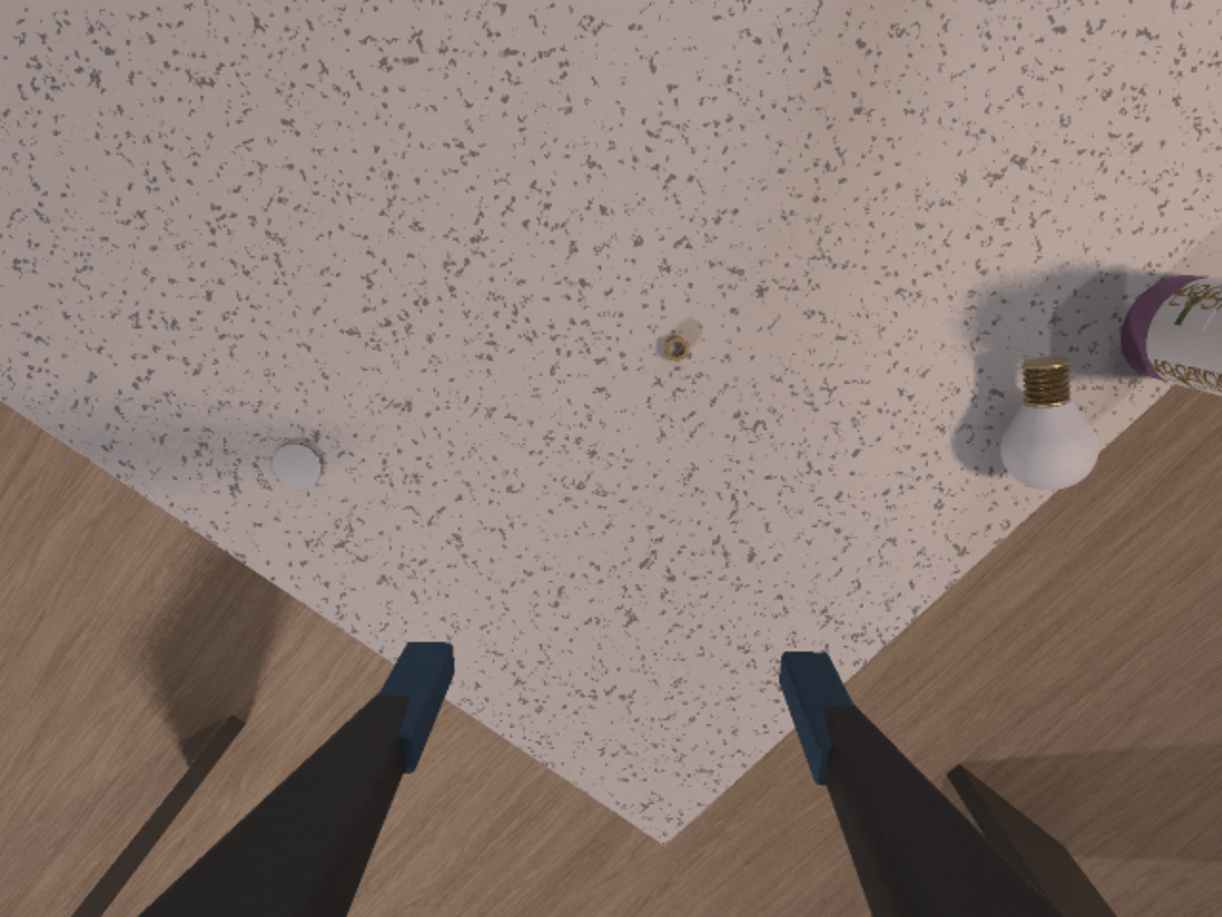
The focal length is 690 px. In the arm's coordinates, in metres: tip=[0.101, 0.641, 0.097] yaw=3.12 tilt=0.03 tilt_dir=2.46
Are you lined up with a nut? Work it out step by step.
Nut: at (680, 356)
Where the gripper would land: (613, 431)
Offset right in the image ≈ 0.027 m
Offset up in the image ≈ 0.036 m
Image right, in the arm's axes = (cos(yaw), sin(yaw)) = (cos(3.12), sin(3.12)) = (-1.000, 0.022)
Image up, in the arm's axes = (-sin(yaw), cos(yaw)) = (-0.022, -1.000)
Move = offset right · image right + offset up · image up = 0.027 · (-1.000, 0.022) + 0.036 · (-0.022, -1.000) = (-0.028, -0.035) m
New position = tip + move = (0.101, 0.641) + (-0.028, -0.035) = (0.073, 0.606) m
Distance to move = √((-0.028)² + (-0.035)²) = 0.045 m
Lined up (within 0.02 m)? 0.045 ≥ 0.02, so no
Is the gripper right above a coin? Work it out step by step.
Coin: at (296, 467)
Where the gripper would land: (613, 431)
Offset right in the image ≈ -0.142 m
Offset up in the image ≈ -0.018 m
Image right, in the arm's axes = (cos(yaw), sin(yaw)) = (cos(3.12), sin(3.12)) = (-1.000, 0.022)
Image up, in the arm's axes = (-sin(yaw), cos(yaw)) = (-0.022, -1.000)
Move = offset right · image right + offset up · image up = -0.142 · (-1.000, 0.022) + (-0.018) · (-0.022, -1.000) = (0.142, 0.015) m
New position = tip + move = (0.101, 0.641) + (0.142, 0.015) = (0.243, 0.656) m
Distance to move = √(0.142² + 0.015²) = 0.143 m
Lined up (within 0.02 m)? 0.143 ≥ 0.02, so no
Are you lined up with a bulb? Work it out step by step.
Bulb: at (1049, 430)
Where the gripper would land: (613, 431)
Offset right in the image ≈ 0.175 m
Offset up in the image ≈ 0.012 m
Image right, in the arm's axes = (cos(yaw), sin(yaw)) = (cos(3.12), sin(3.12)) = (-1.000, 0.022)
Image up, in the arm's axes = (-sin(yaw), cos(yaw)) = (-0.022, -1.000)
Move = offset right · image right + offset up · image up = 0.175 · (-1.000, 0.022) + 0.012 · (-0.022, -1.000) = (-0.175, -0.008) m
New position = tip + move = (0.101, 0.641) + (-0.175, -0.008) = (-0.074, 0.633) m
Distance to move = √((-0.175)² + (-0.008)²) = 0.175 m
Lined up (within 0.02 m)? 0.175 ≥ 0.02, so no
